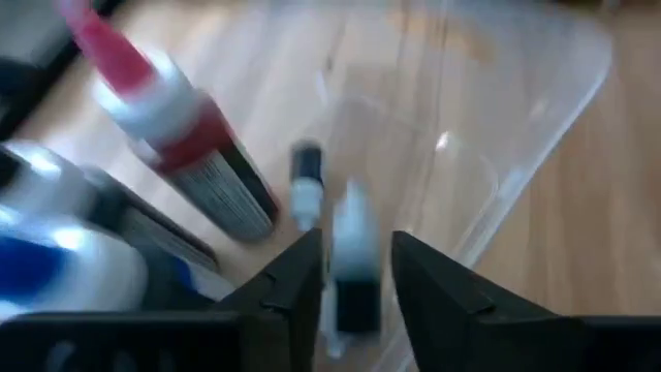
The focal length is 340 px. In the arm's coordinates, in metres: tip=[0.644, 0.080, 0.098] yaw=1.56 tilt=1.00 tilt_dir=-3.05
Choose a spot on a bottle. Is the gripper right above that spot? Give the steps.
Bottle: at (306, 194)
Spot straight below the gripper: (374, 303)
Gap right in the image ~ -0.030 m
Gap up in the image ~ 0.049 m
Image right, in the arm's axes = (cos(yaw), sin(yaw)) = (cos(1.56), sin(1.56)) = (0.011, 1.000)
Image up, in the arm's axes = (-sin(yaw), cos(yaw)) = (-1.000, 0.011)
Move = gap right * image right + gap up * image up = -0.030 * (0.011, 1.000) + 0.049 * (-1.000, 0.011) = (-0.049, -0.029) m
New position = tip + move = (0.644, 0.080) + (-0.049, -0.029) = (0.595, 0.051) m
Distance to move = sqrt((-0.049)**2 + (-0.029)**2) = 0.057 m
Lined up (within 0.02 m)? 0.057 >= 0.02, so no
